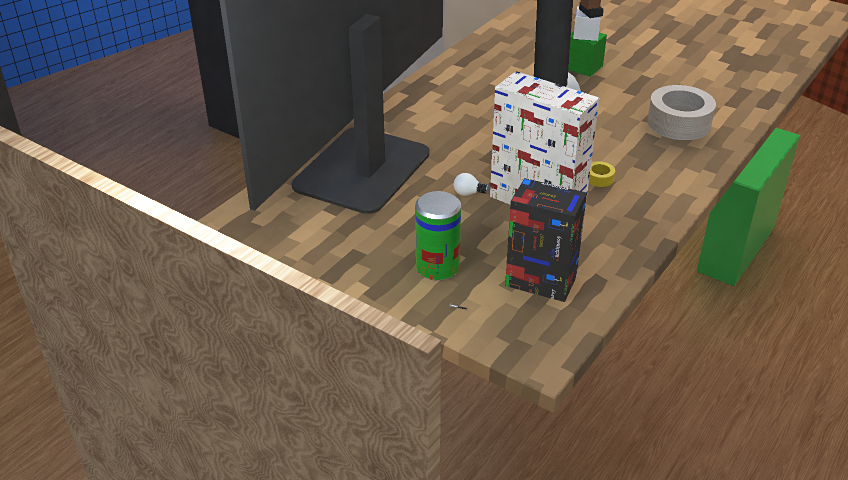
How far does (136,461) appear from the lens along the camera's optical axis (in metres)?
1.39

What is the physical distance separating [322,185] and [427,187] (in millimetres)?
176

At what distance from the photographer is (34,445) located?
7.588ft

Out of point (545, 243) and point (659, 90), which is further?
point (659, 90)

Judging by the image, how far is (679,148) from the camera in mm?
1700

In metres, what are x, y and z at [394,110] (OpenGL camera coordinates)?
(-0.056, 0.245, -1.807)

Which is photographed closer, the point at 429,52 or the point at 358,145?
the point at 358,145

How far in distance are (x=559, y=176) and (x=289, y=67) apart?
0.45 m

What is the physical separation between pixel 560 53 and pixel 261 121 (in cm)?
54.1

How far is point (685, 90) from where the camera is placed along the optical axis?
1766mm

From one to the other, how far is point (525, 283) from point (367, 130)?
37.8 centimetres

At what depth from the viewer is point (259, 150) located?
132.8cm

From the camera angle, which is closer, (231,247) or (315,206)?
(231,247)

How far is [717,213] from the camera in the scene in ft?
8.73

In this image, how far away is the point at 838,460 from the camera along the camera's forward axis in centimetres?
226.8

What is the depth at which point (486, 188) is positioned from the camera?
5.129 feet

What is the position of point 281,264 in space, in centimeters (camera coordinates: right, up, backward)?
(-13.8, -2.4, -92.6)
